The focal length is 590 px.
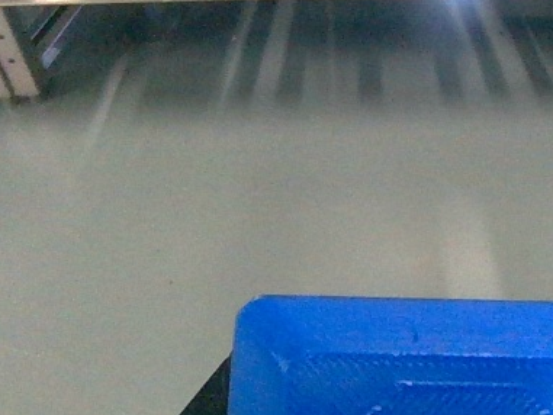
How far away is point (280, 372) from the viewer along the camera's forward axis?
0.062 m

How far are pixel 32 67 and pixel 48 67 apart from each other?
0.620ft

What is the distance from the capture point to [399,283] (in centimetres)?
82.9

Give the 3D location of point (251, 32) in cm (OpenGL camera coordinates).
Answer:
(-5.5, 42.3, -144.2)

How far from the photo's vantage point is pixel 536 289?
78.9 cm

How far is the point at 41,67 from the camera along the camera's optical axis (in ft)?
4.079

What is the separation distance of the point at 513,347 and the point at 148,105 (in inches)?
48.63

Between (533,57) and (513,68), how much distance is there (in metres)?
0.075

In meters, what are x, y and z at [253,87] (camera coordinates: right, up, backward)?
(-0.045, 0.251, -1.253)

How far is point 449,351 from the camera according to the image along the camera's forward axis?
0.060 metres

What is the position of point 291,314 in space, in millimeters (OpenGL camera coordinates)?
(2, -12, -67)

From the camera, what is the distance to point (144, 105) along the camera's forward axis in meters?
1.244

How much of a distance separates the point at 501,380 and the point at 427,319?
0.010 m

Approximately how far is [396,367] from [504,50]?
1.364 metres

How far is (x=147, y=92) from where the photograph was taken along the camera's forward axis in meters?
1.278

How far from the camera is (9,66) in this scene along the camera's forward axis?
1.194 m

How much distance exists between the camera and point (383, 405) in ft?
0.197
